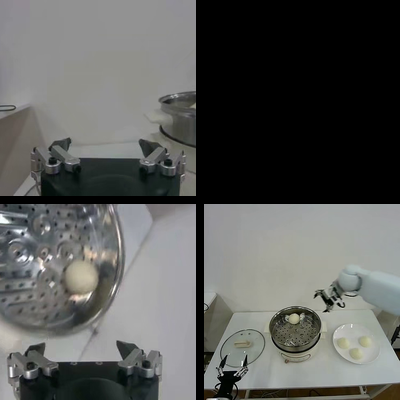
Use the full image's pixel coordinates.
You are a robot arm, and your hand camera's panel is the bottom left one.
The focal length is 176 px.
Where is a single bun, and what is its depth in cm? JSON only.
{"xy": [81, 277], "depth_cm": 35.0}
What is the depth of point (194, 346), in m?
0.390
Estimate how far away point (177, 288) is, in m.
0.508
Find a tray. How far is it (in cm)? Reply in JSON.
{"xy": [36, 258], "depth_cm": 33.5}
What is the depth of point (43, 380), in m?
0.143
